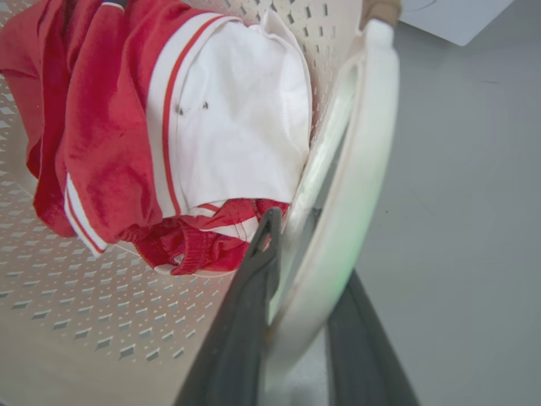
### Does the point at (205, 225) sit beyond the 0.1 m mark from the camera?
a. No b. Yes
b.

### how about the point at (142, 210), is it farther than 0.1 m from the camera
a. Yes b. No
a.

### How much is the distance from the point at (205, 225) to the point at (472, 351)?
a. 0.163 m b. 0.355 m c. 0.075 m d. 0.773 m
b.

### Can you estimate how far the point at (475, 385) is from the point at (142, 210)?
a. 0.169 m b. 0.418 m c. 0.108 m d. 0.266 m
b.

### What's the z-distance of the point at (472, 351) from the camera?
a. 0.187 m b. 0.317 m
b.

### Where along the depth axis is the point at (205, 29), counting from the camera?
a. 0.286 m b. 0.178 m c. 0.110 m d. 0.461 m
b.

